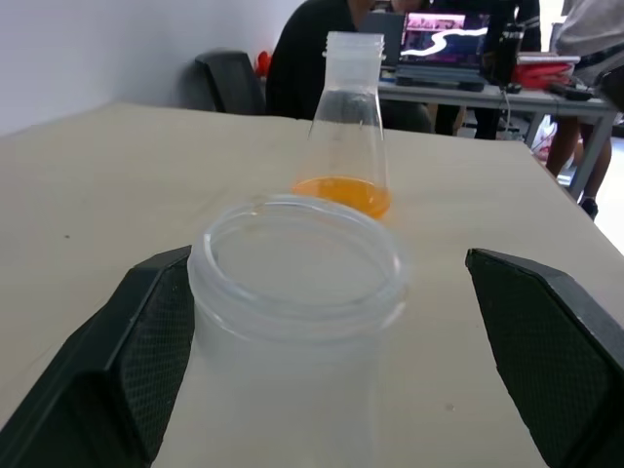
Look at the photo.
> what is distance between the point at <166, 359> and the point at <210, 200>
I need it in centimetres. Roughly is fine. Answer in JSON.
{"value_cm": 35}
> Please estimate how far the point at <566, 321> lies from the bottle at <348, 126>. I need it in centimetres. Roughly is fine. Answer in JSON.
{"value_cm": 24}
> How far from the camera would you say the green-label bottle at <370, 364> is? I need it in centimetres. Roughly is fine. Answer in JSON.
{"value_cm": null}
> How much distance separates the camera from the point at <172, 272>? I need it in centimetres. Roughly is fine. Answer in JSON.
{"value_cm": 8}
